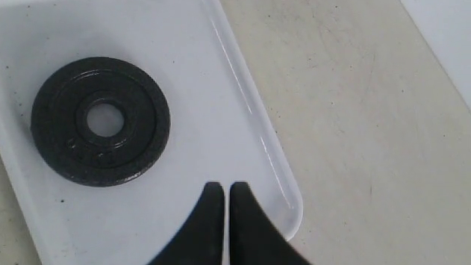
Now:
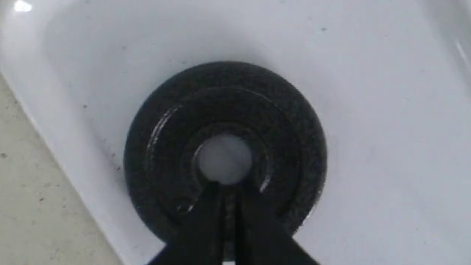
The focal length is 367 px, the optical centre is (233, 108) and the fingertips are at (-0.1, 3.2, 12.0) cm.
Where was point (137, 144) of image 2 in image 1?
[48, 92]
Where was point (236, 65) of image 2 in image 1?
[124, 61]
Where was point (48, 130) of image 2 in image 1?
out of view
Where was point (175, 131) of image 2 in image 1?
[77, 90]
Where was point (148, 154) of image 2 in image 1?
[54, 100]
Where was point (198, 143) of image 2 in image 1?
[90, 103]
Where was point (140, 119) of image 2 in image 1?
[54, 78]
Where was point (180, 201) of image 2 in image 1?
[70, 137]
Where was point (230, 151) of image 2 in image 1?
[108, 117]
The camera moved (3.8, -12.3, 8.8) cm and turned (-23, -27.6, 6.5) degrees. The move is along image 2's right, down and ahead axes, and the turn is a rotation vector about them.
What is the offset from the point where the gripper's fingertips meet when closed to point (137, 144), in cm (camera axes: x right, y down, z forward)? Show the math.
Match in image 1: (48, 92)
Lens distortion: small
Without the rotation = (48, 92) rotated by (23, 27.6, -6.5) degrees = (224, -47)
Disparity in y = -47 − 144 = -191 px
Pixels from centre = -47 − 108 = -155 px
Depth = (focal length × move down − pixels from centre × move ahead) / disparity = (367 × (-12.3) − (-155) × 8.8) / (-191) = (-4514.1 − (-1364)) / (-191) = -3150.1 / (-191) = 16.5 cm
Right of the camera = (x − centre x) × depth / focal length = (137 − 233) × 16.5 / 367 = -4.3 cm
Down from the camera = (y − centre y) × depth / focal length = (144 − 108) × 16.5 / 367 = 1.6 cm
From the fingertips = (right, down, depth) − fingertips = (-4.3, 1.6, 16.5) − (-0.1, 3.2, 12.0) = (-4.2, -1.6, 4.5) cm
Between the fingers? no
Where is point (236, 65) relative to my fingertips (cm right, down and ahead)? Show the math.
Match in image 1: (124, 61)
Lens distortion: small
Without the rotation = (124, 61) rotated by (23, 27.6, -6.5) degrees = (290, -101)
Disparity in y = -101 − 65 = -166 px
Pixels from centre = -101 − 108 = -209 px
Depth = (focal length × move down − pixels from centre × move ahead) / disparity = (367 × (-12.3) − (-209) × 8.8) / (-166) = (-4514.1 − (-1839.2)) / (-166) = -2674.9 / (-166) = 16.1 cm
Right of the camera = (x − centre x) × depth / focal length = (236 − 233) × 16.1 / 367 = 0.1 cm
Down from the camera = (y − centre y) × depth / focal length = (65 − 108) × 16.1 / 367 = -1.9 cm
From the fingertips = (right, down, depth) − fingertips = (0.1, -1.9, 16.1) − (-0.1, 3.2, 12.0) = (0.2, -5.1, 4.1) cm
Between the fingers? no
